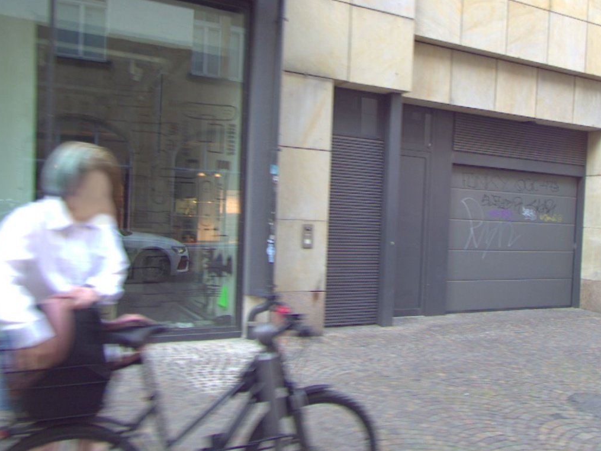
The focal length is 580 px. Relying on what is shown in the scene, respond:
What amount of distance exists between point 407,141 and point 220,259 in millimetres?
3337

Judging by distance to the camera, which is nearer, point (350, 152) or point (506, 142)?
point (350, 152)

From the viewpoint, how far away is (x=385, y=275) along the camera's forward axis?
799cm

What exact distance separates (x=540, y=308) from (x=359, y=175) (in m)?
4.11

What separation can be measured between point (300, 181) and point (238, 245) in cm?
107

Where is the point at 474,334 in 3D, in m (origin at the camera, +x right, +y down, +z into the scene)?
(2.30, 1.38, 7.56)

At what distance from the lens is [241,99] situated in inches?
274

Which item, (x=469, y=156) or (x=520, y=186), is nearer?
(x=469, y=156)

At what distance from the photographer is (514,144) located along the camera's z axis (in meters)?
9.58

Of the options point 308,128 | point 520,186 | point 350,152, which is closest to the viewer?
point 308,128

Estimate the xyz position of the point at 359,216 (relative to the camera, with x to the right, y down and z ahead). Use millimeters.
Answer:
(812, -127, 7960)

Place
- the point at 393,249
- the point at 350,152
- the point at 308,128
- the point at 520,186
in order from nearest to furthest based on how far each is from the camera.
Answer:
1. the point at 308,128
2. the point at 350,152
3. the point at 393,249
4. the point at 520,186

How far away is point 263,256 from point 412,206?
2.93 metres

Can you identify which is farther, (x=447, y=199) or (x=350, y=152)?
(x=447, y=199)

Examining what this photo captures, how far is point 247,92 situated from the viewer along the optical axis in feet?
22.1

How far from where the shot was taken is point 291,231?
7137 mm

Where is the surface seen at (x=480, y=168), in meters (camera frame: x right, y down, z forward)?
(2.96, -0.90, 9.46)

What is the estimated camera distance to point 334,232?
25.5 feet

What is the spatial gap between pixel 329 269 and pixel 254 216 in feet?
4.91

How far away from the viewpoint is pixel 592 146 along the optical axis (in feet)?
33.3

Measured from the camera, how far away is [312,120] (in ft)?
23.6

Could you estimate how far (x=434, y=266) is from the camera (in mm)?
8974

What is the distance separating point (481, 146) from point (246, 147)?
4427 millimetres
